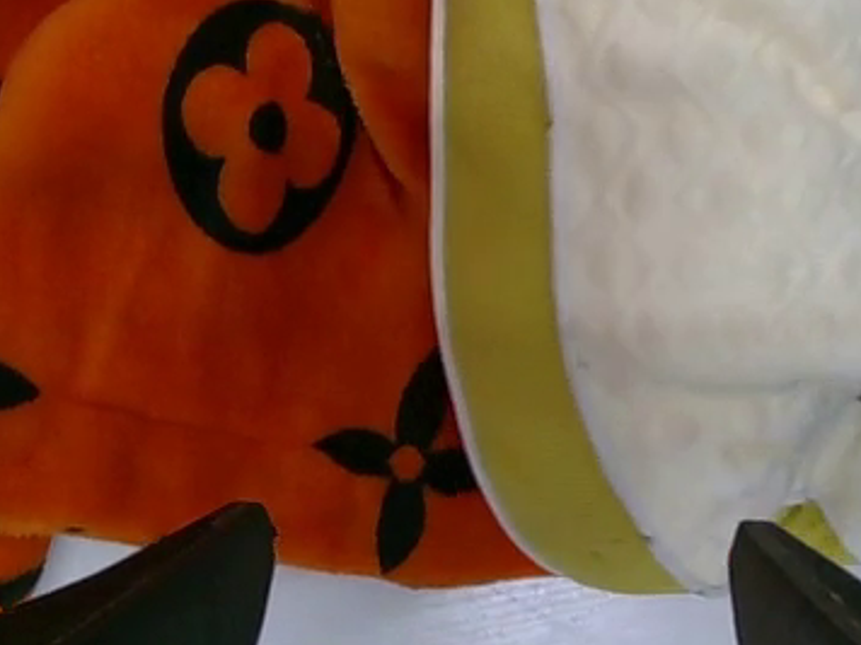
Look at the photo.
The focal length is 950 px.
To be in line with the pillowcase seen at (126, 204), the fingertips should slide 4 in left.
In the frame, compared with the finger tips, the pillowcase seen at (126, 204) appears higher.
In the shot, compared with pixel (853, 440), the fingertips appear lower.
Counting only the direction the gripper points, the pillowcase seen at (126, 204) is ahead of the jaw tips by 4 in.
